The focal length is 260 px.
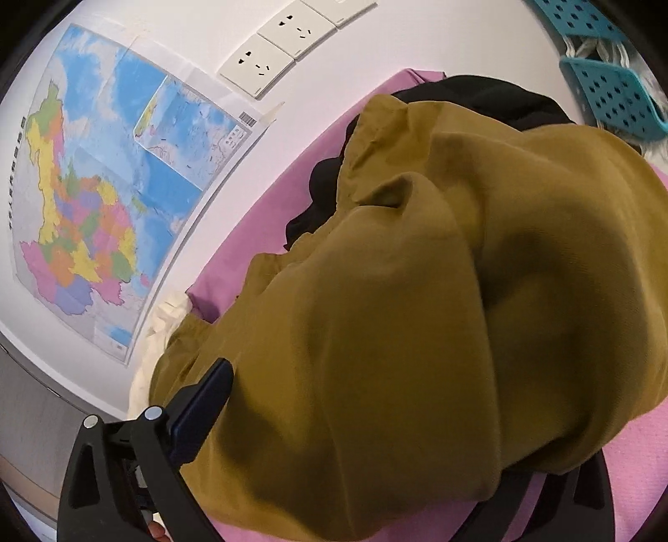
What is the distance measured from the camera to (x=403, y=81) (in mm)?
276

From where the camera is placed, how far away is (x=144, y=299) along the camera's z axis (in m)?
0.492

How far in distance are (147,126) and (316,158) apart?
0.977ft

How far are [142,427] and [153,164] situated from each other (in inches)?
17.38

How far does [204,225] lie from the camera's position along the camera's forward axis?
41.4 centimetres

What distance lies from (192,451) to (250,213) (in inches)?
15.35

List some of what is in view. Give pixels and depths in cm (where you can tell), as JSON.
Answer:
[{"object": "map", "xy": [104, 187]}, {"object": "black garment", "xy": [479, 96], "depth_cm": 14.1}]

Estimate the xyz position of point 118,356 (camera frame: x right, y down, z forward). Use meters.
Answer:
(-0.747, 0.255, 0.630)

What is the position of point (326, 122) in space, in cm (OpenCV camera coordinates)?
(-1.0, -23.9, 32.8)

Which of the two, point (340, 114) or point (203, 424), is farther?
point (340, 114)

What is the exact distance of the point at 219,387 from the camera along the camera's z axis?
8.7 cm

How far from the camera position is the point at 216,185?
14.61 inches

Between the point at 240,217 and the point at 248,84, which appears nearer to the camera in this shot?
the point at 248,84

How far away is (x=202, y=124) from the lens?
0.995 ft

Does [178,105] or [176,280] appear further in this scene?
[176,280]

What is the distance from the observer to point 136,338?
579 millimetres

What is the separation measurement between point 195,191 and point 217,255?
129 mm

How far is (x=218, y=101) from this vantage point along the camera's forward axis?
28.5 centimetres
